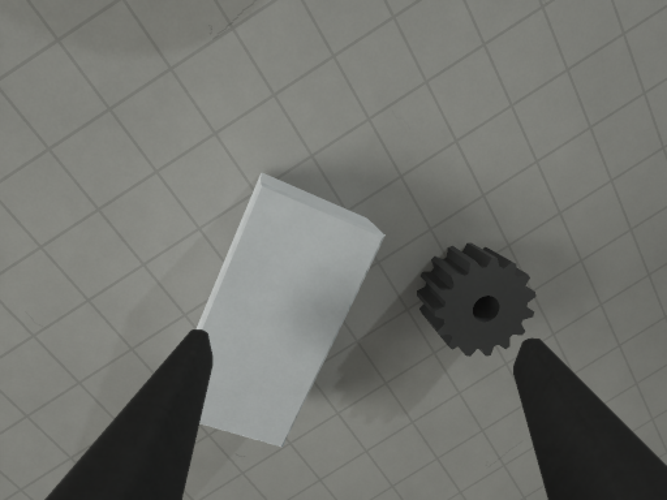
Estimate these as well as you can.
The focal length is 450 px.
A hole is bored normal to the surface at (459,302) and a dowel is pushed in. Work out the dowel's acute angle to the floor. 90 deg
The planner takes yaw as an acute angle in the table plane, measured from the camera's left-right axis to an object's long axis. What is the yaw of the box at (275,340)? 65 deg
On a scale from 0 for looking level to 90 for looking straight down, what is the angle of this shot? 72 deg
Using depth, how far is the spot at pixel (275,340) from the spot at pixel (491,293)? 7.0 centimeters
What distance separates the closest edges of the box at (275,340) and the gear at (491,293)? 2.7 centimeters
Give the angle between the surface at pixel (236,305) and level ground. 0 deg
